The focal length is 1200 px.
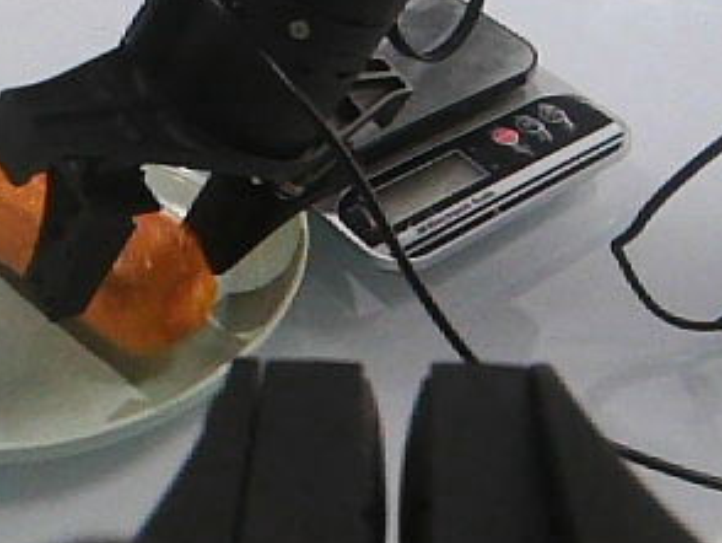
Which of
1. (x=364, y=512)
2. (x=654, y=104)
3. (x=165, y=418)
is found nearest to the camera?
(x=364, y=512)

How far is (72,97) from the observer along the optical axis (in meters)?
0.356

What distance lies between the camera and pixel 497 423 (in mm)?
104

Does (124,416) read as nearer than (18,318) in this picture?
Yes

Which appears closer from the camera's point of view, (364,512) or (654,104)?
(364,512)

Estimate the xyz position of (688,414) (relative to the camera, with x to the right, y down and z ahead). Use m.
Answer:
(0.119, 0.052, 0.442)

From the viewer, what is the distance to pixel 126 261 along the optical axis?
41.6 centimetres

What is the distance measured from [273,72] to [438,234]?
0.465 ft

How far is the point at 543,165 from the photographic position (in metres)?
0.505

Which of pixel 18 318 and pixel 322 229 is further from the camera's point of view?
pixel 322 229

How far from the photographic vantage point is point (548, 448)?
0.097 m

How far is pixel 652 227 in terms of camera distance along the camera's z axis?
51.7 cm

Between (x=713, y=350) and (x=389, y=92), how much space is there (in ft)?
0.524

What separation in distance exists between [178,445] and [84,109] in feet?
0.422

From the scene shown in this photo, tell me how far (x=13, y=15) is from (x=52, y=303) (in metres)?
0.281

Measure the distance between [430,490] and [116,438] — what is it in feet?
1.043

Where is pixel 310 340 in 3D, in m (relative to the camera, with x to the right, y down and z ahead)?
(-0.019, 0.026, 0.463)

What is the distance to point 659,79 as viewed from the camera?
599mm

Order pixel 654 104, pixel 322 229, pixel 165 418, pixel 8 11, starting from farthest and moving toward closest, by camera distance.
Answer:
pixel 8 11
pixel 654 104
pixel 322 229
pixel 165 418

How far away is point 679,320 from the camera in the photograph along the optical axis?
0.471 m

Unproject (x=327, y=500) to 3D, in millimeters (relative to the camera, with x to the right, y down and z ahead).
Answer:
(-2, 17, 92)

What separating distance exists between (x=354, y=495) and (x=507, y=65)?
1.518 ft

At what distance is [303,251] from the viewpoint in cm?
45.1
